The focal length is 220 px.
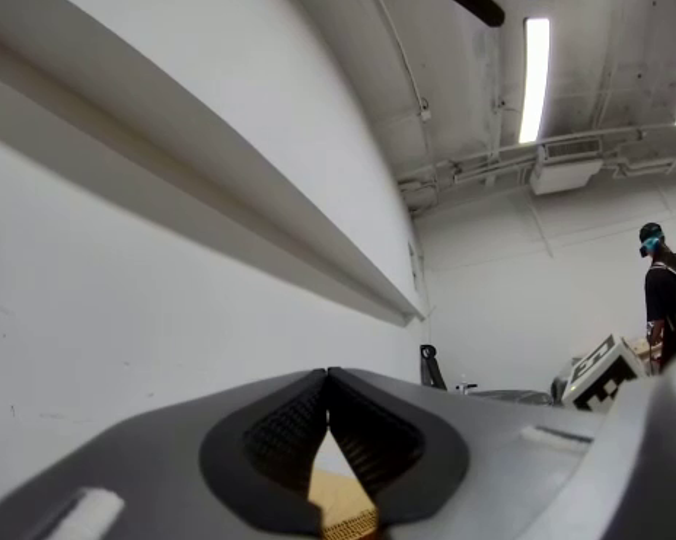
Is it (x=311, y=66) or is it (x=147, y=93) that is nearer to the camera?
(x=147, y=93)

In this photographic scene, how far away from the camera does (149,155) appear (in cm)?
31.3

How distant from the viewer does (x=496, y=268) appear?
2680 mm

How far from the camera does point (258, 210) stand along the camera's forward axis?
22.44 inches

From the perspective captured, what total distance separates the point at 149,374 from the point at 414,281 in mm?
2397

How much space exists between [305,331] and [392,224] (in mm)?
1196

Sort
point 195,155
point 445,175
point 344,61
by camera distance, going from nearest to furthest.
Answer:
1. point 195,155
2. point 344,61
3. point 445,175

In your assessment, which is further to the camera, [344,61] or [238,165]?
[344,61]

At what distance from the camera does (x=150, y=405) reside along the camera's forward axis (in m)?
0.255

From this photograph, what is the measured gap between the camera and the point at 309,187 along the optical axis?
540 mm

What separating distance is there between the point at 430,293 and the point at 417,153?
72.62 inches

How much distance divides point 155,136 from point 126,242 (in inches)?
8.67

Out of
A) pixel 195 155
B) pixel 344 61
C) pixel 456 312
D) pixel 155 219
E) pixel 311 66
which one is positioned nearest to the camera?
pixel 155 219

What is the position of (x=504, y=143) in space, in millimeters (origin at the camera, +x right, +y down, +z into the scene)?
(2223, -1632, 2282)

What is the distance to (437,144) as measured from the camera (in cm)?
229.6

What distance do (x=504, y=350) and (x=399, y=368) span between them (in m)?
1.672

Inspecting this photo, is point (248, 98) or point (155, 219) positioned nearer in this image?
point (155, 219)

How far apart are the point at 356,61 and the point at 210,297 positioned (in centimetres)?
195.3

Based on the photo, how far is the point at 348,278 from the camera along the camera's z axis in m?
1.115

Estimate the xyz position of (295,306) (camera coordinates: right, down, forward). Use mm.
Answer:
(-136, 117, 682)

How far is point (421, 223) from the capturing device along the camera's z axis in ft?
11.030

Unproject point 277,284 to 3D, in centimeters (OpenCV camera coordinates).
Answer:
(-17.7, 4.3, 62.5)

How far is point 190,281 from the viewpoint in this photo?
0.379 meters
